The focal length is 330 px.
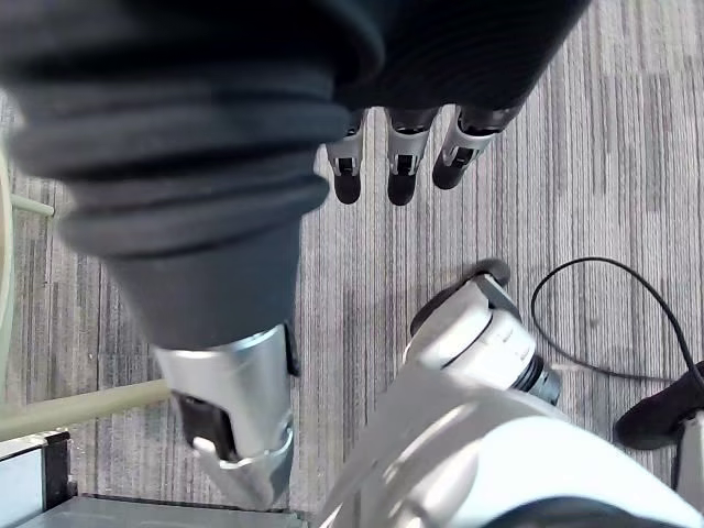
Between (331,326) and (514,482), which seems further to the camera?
(331,326)

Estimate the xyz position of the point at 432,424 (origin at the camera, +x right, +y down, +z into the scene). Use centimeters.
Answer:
(4.1, 6.8, 15.3)

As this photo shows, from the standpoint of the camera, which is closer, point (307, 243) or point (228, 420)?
point (228, 420)

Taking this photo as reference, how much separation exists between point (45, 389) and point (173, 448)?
1.030 ft

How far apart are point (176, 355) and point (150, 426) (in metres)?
0.700

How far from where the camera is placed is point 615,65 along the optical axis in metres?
0.534

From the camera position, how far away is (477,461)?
120 mm

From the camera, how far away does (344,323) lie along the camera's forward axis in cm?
57.1

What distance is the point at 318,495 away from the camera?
55.2cm

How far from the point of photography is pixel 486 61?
0.061 meters

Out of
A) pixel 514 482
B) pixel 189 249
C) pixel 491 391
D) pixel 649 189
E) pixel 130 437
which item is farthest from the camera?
pixel 130 437

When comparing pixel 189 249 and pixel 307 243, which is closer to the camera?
pixel 189 249

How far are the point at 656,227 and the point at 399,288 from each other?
39.9 centimetres

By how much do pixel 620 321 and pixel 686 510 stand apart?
0.485 m

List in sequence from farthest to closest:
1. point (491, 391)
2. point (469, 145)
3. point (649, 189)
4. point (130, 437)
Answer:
point (130, 437), point (649, 189), point (491, 391), point (469, 145)

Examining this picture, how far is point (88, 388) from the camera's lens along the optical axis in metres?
0.650

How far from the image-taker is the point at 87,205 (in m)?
0.046

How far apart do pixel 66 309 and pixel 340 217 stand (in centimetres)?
59.1

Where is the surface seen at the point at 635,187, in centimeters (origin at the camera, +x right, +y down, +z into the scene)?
(45.5, -13.8, 51.4)

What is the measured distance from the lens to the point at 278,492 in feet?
0.302

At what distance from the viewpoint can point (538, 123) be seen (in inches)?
21.62

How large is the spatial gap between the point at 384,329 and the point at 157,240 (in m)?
0.528

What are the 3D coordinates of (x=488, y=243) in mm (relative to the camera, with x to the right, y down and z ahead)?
(238, -54, 543)
